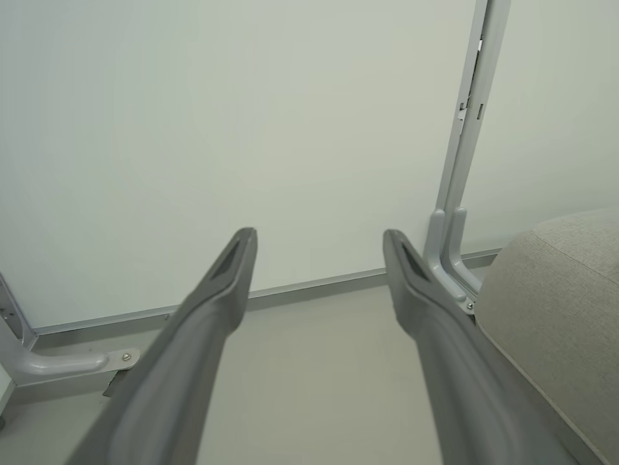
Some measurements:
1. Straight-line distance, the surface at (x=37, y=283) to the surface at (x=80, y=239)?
125 mm
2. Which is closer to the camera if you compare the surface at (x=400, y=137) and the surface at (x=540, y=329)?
The surface at (x=540, y=329)
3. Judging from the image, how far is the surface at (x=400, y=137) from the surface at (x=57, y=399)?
828 mm
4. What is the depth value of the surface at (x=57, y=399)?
569 mm
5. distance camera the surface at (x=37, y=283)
571 mm
